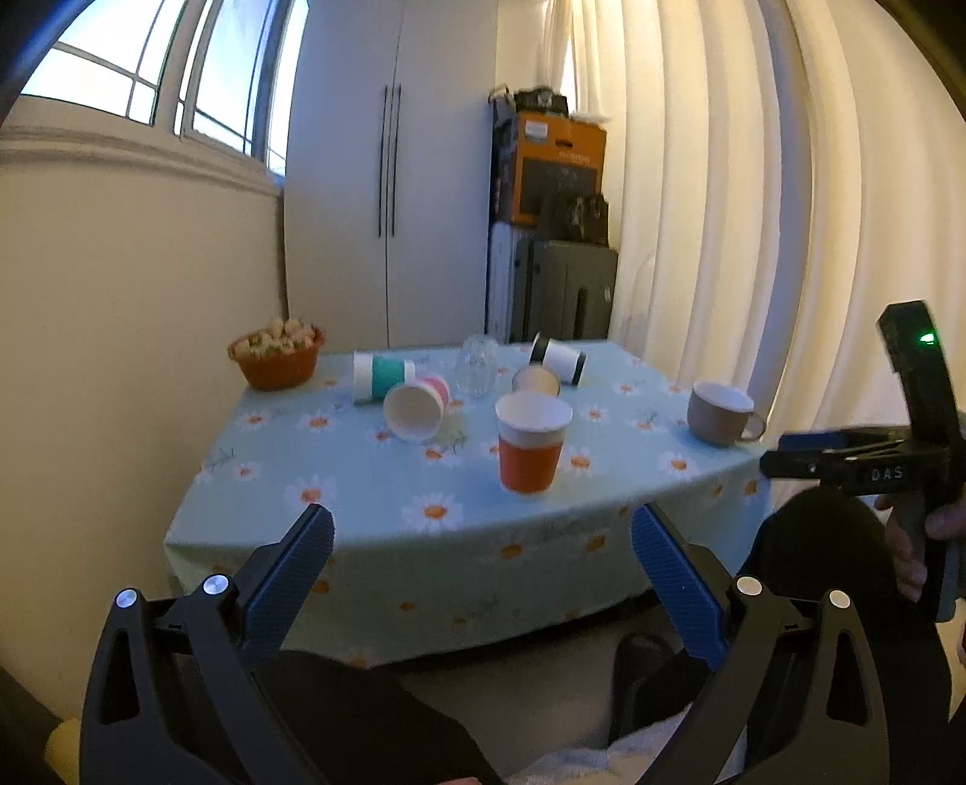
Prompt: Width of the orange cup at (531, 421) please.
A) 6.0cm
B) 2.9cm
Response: A

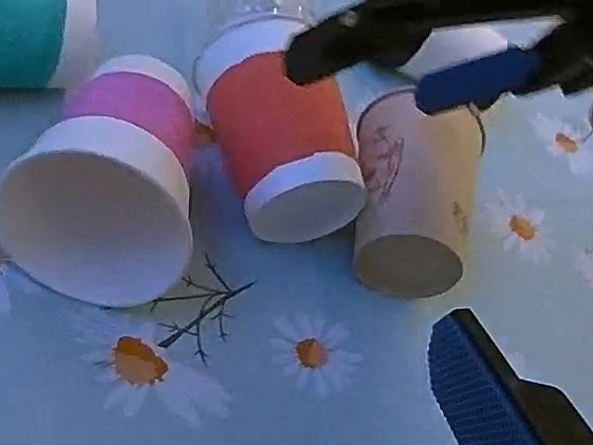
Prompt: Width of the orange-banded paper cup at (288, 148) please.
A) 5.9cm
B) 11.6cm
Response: A

